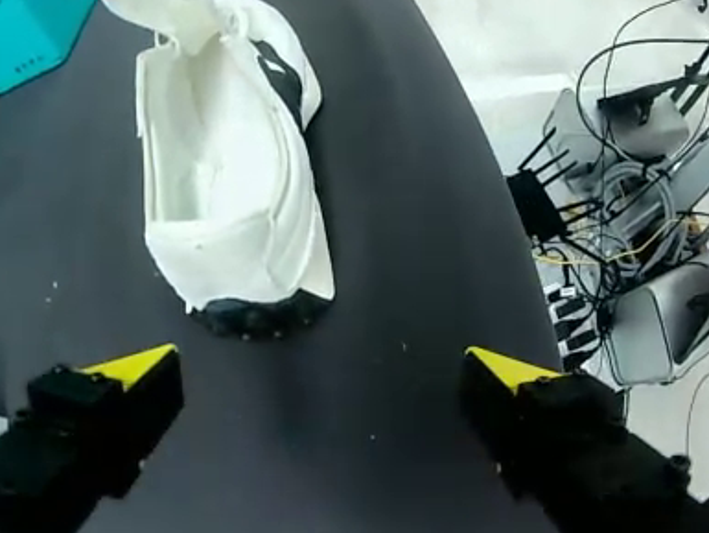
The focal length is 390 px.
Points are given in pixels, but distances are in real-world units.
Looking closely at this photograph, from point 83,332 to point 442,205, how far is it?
270 millimetres

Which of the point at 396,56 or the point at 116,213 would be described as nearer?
the point at 116,213

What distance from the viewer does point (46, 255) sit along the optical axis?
0.246 m

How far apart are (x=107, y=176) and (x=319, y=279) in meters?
0.203

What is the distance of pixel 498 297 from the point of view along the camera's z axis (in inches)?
9.25

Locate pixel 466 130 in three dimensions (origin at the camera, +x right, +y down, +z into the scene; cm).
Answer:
(8.8, -10.1, 27.5)

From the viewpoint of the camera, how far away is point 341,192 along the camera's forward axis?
0.258 meters

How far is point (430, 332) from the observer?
22.9 centimetres

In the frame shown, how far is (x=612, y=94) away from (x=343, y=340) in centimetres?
100.2

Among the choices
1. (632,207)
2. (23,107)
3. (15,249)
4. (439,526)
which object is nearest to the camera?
(439,526)

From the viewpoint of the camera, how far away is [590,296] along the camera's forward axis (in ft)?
2.758

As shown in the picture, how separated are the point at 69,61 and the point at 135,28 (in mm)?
97

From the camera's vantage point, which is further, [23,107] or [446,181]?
[23,107]

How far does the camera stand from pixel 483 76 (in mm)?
1259

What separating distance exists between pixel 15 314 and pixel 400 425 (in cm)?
30.8

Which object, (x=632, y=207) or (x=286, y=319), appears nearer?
(x=286, y=319)

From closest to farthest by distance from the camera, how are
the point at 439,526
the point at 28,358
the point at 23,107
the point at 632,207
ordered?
the point at 439,526
the point at 28,358
the point at 23,107
the point at 632,207

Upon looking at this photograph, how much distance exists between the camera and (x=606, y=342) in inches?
31.52

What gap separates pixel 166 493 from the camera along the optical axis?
0.196 meters

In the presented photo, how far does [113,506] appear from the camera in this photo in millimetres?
190

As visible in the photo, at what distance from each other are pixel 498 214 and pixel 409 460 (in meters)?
0.167

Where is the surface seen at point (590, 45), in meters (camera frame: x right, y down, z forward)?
(1.141, -0.970, 1.348)

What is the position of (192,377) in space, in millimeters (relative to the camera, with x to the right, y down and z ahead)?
(-99, 72, 221)
